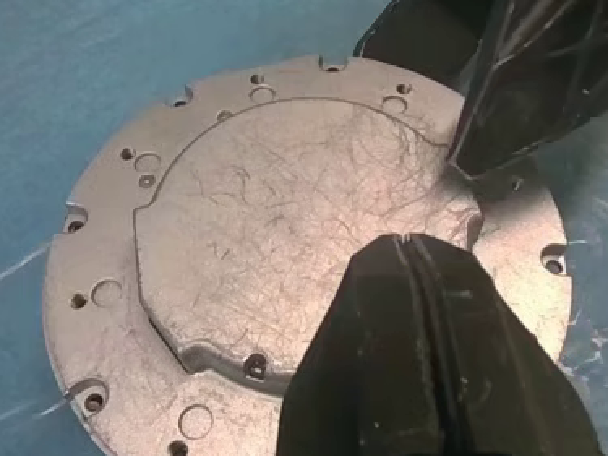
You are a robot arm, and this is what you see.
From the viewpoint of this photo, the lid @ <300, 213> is 11.8 cm away.
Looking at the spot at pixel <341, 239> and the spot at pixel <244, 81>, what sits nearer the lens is the spot at pixel <341, 239>.
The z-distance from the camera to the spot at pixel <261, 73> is 14.2 cm.
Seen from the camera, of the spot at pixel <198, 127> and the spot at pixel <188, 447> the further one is the spot at pixel <198, 127>.
